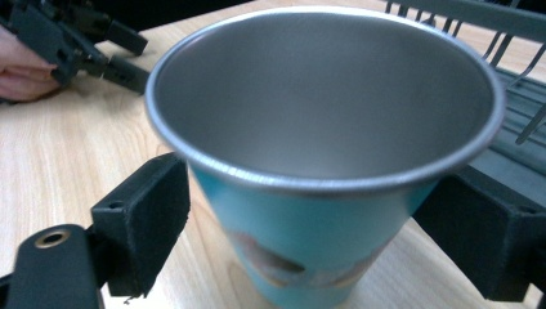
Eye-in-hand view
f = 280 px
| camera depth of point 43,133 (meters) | 0.239 |
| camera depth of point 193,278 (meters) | 0.147 |
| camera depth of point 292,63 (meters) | 0.098 |
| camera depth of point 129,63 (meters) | 0.249 |
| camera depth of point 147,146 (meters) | 0.221 |
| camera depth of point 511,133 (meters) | 0.177 |
